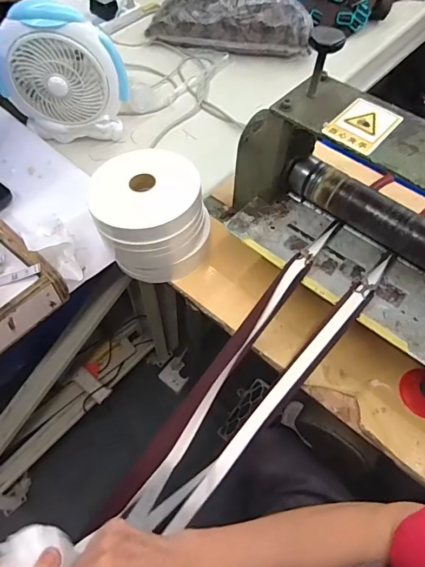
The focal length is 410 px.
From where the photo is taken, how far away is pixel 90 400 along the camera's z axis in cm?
108.5

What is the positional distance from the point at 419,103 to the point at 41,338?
2286mm

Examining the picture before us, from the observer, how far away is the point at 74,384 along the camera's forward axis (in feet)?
3.59

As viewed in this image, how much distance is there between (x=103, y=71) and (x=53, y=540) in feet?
2.53

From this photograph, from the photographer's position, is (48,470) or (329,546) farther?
(48,470)

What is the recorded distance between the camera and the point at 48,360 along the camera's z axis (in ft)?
3.00

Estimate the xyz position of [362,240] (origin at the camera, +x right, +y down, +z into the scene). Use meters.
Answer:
(0.221, -0.063, 0.602)

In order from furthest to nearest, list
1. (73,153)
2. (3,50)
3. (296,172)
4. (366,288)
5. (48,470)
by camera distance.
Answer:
(48,470)
(73,153)
(3,50)
(296,172)
(366,288)

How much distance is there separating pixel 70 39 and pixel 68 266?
16.58 inches

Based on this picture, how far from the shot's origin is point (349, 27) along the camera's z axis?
1193 mm

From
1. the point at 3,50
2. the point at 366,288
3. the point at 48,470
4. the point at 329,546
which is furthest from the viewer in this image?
the point at 48,470

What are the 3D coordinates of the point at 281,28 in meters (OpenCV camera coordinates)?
(0.181, -0.662, 1.062)

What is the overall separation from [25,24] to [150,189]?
41.5 centimetres

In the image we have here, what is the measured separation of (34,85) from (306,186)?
1.910 feet

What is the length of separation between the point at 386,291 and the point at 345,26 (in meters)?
1.00

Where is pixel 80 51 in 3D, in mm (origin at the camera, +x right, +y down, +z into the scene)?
(-244, -429, 753)

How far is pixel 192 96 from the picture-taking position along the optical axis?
3.394 ft

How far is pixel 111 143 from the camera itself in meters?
0.93

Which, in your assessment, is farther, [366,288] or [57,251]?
[57,251]

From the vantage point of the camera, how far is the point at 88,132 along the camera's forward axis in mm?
897

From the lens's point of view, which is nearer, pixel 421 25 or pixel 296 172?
pixel 296 172

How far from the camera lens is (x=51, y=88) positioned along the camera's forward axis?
2.627 feet

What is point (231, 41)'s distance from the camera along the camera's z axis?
1105 mm
